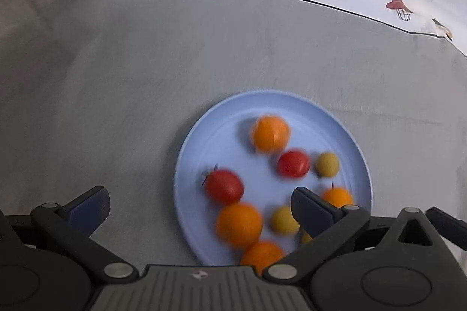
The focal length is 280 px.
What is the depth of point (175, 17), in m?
0.344
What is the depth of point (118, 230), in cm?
21.7
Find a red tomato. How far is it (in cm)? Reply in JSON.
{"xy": [223, 186], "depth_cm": 22.2}
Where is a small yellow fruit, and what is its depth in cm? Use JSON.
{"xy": [284, 224], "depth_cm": 21.8}
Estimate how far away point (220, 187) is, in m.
0.222
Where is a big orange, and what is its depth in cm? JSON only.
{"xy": [238, 225], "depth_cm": 20.0}
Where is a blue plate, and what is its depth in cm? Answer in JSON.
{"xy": [219, 137], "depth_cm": 26.0}
